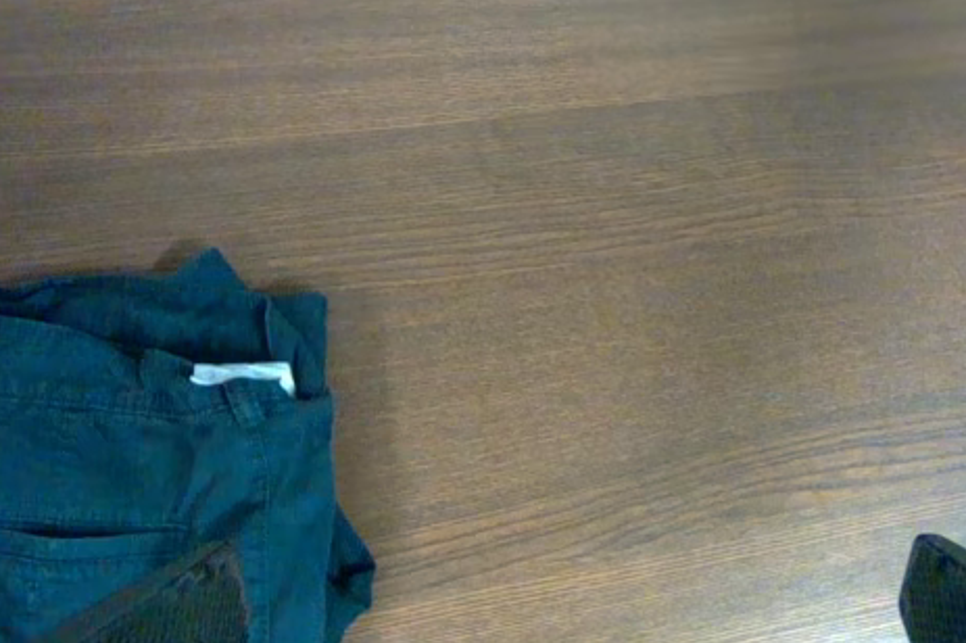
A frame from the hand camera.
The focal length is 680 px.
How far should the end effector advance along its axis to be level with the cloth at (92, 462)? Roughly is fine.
19 centimetres.
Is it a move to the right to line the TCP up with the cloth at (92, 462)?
no
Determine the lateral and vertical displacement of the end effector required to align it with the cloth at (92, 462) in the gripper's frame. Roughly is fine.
Left by 24 centimetres and down by 13 centimetres.
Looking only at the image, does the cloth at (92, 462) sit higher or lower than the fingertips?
Higher.
